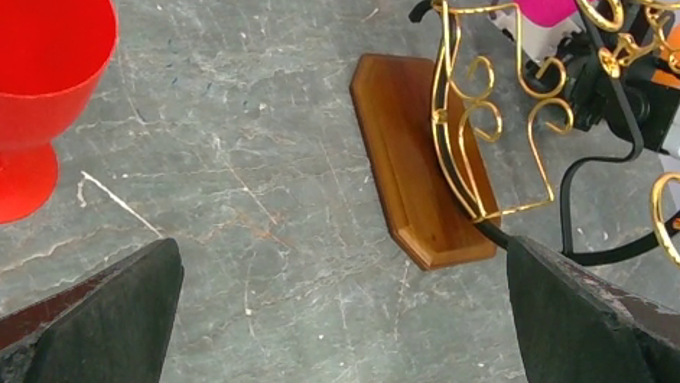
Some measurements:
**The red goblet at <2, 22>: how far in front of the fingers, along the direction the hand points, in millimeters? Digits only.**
156

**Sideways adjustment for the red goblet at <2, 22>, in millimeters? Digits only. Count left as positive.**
169

